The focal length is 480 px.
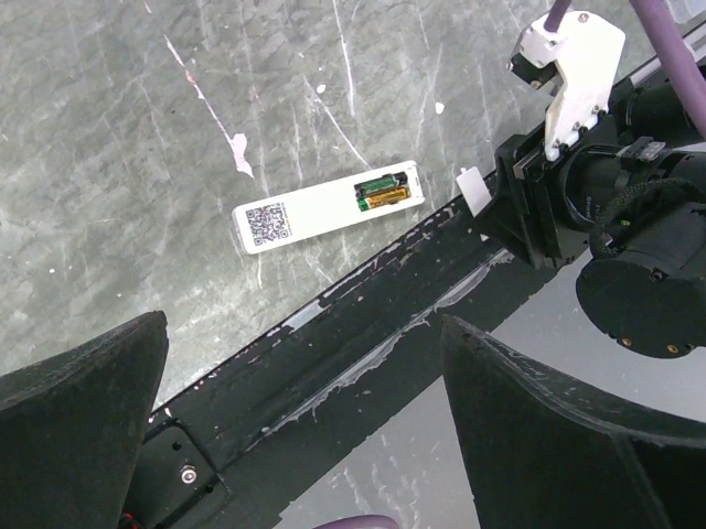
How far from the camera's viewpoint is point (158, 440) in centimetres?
31.9

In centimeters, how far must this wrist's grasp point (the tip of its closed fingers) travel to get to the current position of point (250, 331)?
21.2

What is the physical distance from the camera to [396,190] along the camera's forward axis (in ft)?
1.23

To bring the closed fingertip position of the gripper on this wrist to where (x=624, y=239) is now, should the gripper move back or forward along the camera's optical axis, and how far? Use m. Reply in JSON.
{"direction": "forward", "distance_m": 0.083}

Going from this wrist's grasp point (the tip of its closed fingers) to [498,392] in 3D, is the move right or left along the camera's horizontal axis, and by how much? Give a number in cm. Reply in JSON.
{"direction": "right", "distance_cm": 4.7}

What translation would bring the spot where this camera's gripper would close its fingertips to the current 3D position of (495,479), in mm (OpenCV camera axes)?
(47, 28, -45)

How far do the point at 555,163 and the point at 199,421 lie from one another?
295 millimetres

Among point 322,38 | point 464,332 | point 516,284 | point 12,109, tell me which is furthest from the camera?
point 516,284

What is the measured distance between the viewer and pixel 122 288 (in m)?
0.32

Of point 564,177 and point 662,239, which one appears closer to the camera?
point 662,239

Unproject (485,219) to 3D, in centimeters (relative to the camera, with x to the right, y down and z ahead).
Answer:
(10.9, -3.7, 40.1)

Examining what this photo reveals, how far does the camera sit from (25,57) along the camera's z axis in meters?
0.29

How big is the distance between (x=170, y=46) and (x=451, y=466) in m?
0.40

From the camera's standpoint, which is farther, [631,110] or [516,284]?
[631,110]

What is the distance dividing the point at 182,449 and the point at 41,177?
206 mm

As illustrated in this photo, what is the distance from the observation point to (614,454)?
2.47 inches

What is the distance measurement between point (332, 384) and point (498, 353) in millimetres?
277

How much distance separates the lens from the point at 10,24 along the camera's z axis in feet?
0.94

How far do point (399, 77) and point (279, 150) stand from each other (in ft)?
0.40

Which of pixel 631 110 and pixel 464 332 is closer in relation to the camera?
pixel 464 332

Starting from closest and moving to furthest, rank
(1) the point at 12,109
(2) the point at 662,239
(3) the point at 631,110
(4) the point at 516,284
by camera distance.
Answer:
(2) the point at 662,239
(1) the point at 12,109
(4) the point at 516,284
(3) the point at 631,110

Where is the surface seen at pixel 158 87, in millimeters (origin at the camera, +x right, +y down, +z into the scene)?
(-136, -124, 323)

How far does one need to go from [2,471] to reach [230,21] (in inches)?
13.62

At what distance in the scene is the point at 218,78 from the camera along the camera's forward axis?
0.34 metres

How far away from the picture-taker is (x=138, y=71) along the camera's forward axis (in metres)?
0.32

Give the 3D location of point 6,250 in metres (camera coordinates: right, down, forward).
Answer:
(-0.222, -0.009, 0.288)

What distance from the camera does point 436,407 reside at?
1.335 feet
